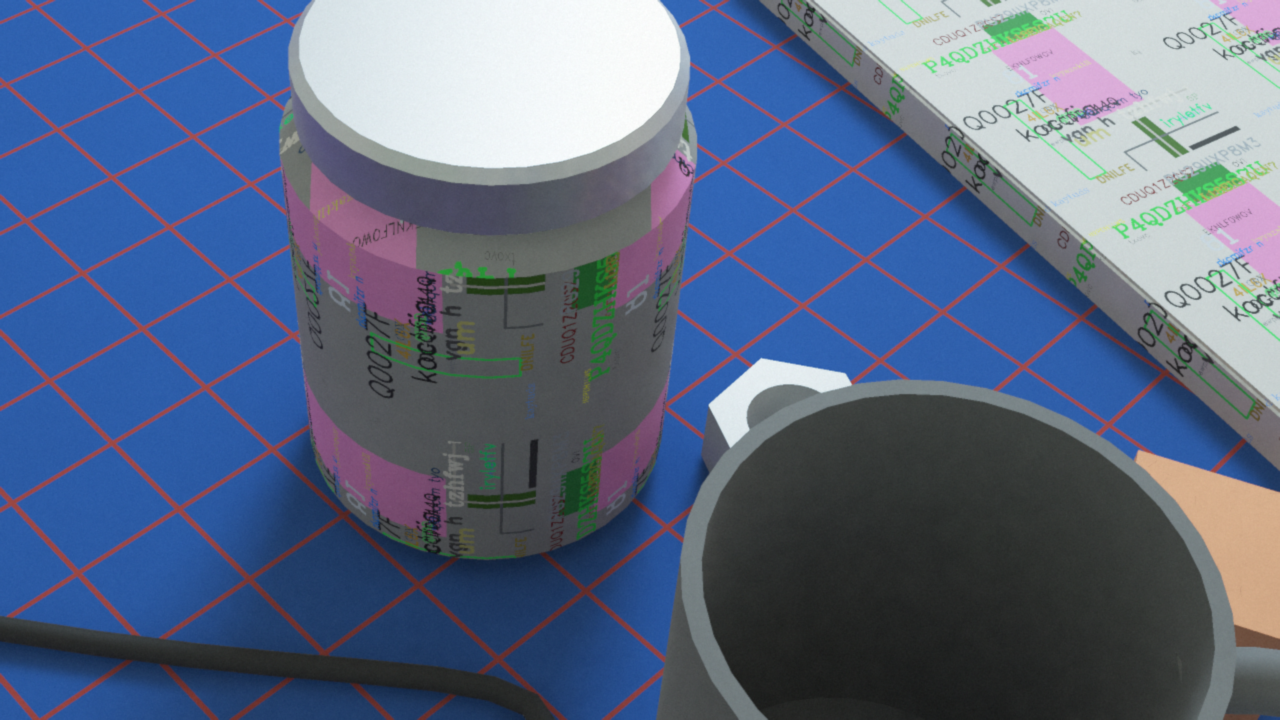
distance from camera to the jar at column 487, row 259?
11.2 inches.
Can you see whether point column 1247, row 173 or point column 9, row 641 is farther from the camera?
Point column 1247, row 173.
So how far away from us is point column 819, row 204 in this picture?
17.0 inches.
Give me the range from the camera to point column 656, row 53.
11.7 inches.
Which is closer to where the photo was taken from, point column 1250, row 76 or point column 646, row 316?
Point column 646, row 316.
In this picture, how far from the camera is point column 416, row 483?
12.9 inches.
how far away is the jar at column 487, row 259 from point column 1250, row 76
10.5 inches.
